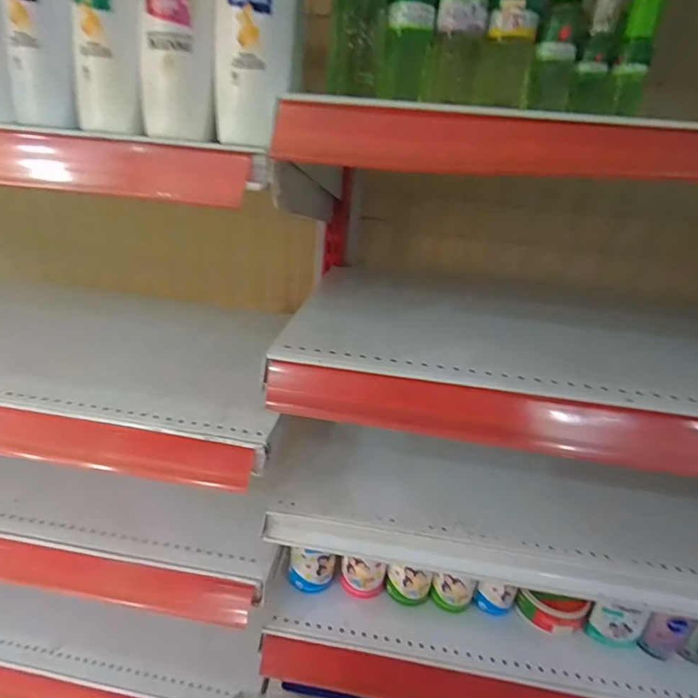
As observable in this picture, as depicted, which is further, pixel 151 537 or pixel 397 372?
pixel 151 537

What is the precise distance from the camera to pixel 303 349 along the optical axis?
37.1 centimetres

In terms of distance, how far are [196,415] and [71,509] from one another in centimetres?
24.2

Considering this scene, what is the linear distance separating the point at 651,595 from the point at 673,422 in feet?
0.61

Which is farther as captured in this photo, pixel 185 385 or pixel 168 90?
pixel 185 385

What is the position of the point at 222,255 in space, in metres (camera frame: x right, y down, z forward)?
(-0.215, -0.158, 0.753)

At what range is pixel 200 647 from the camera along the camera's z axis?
1.991 feet

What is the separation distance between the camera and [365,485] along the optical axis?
0.49 m

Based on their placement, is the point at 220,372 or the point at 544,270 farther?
the point at 544,270

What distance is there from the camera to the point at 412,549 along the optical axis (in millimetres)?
429

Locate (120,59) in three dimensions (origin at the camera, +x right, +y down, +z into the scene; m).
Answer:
(-0.164, -0.207, 0.318)

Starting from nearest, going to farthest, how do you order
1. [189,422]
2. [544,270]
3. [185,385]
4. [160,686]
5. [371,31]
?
1. [371,31]
2. [189,422]
3. [185,385]
4. [160,686]
5. [544,270]

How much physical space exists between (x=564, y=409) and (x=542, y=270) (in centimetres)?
45.9

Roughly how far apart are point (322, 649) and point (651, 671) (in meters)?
0.35

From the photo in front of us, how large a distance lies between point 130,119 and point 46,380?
28.2 cm

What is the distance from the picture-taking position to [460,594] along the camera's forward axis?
0.51 metres

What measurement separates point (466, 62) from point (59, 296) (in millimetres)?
633

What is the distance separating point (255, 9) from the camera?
0.952 feet

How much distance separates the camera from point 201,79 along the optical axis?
0.32 metres

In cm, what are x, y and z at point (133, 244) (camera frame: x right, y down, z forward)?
(-36.9, -17.8, 75.5)

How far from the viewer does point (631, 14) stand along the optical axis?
0.912 feet

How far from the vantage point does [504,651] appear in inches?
18.89

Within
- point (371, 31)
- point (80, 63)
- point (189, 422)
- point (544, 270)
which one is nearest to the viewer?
point (371, 31)
